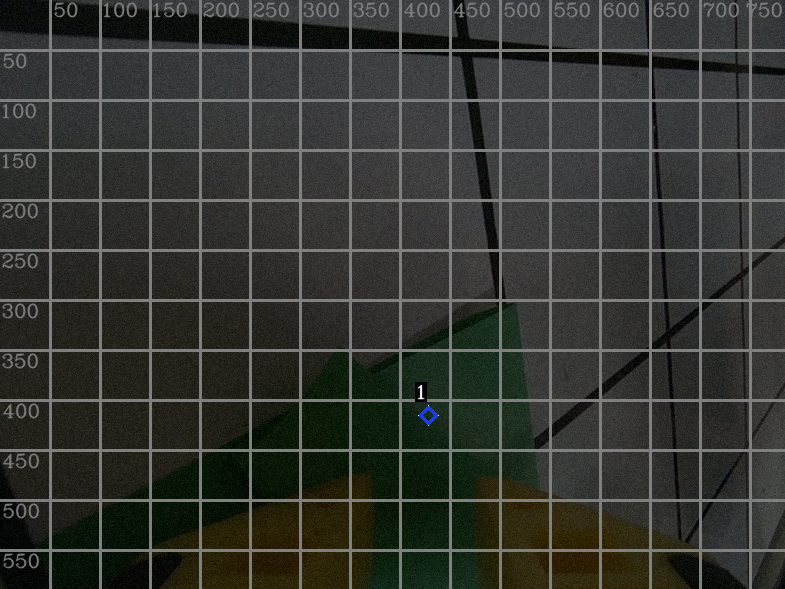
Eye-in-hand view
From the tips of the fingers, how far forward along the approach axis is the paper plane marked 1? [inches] 0.7 inches
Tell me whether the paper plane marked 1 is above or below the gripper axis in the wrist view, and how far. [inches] Up by 0.2 inches
